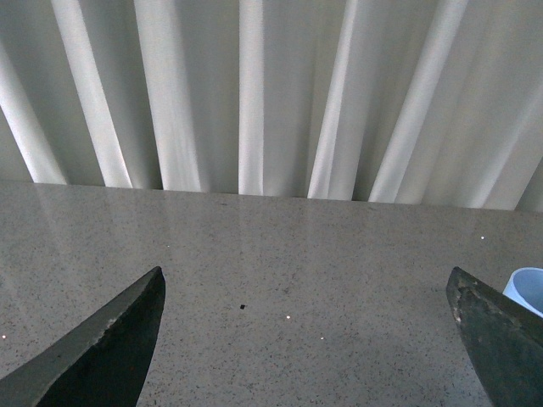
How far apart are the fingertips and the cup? 373mm
